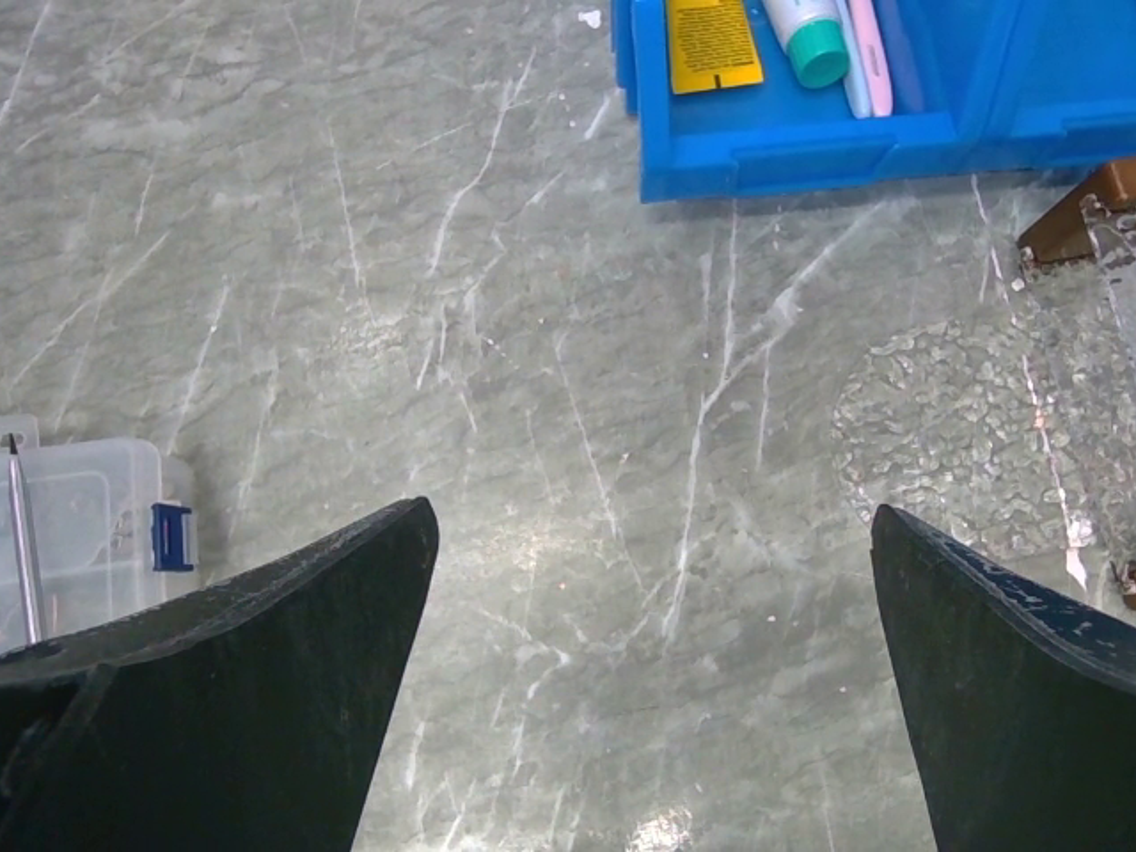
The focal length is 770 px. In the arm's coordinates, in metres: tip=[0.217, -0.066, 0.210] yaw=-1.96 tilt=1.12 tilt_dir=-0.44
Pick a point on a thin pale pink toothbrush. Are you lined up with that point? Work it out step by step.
Thin pale pink toothbrush: at (867, 54)
Where the gripper would land if lowered straight down: (626, 570)
Offset right in the image ~ 0.114 m
Offset up in the image ~ 0.255 m
Image right, in the arm's axes = (cos(yaw), sin(yaw)) = (cos(-1.96), sin(-1.96)) = (-0.379, -0.925)
Image up, in the arm's axes = (-sin(yaw), cos(yaw)) = (0.925, -0.379)
Move = offset right * image right + offset up * image up = 0.114 * (-0.379, -0.925) + 0.255 * (0.925, -0.379) = (0.193, -0.202) m
Goal = tip + move = (0.217, -0.066) + (0.193, -0.202) = (0.410, -0.268) m
Distance to move = sqrt(0.193**2 + (-0.202)**2) = 0.279 m
Lined up (within 0.02 m)? 0.279 >= 0.02, so no
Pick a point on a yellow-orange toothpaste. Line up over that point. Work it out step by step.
Yellow-orange toothpaste: at (709, 36)
Where the gripper would land if lowered straight down: (626, 570)
Offset right in the image ~ 0.034 m
Offset up in the image ~ 0.265 m
Image right, in the arm's axes = (cos(yaw), sin(yaw)) = (cos(-1.96), sin(-1.96)) = (-0.379, -0.925)
Image up, in the arm's axes = (-sin(yaw), cos(yaw)) = (0.925, -0.379)
Move = offset right * image right + offset up * image up = 0.034 * (-0.379, -0.925) + 0.265 * (0.925, -0.379) = (0.232, -0.132) m
Goal = tip + move = (0.217, -0.066) + (0.232, -0.132) = (0.449, -0.198) m
Distance to move = sqrt(0.232**2 + (-0.132)**2) = 0.267 m
Lined up before moving (within 0.02 m)? 0.267 >= 0.02, so no
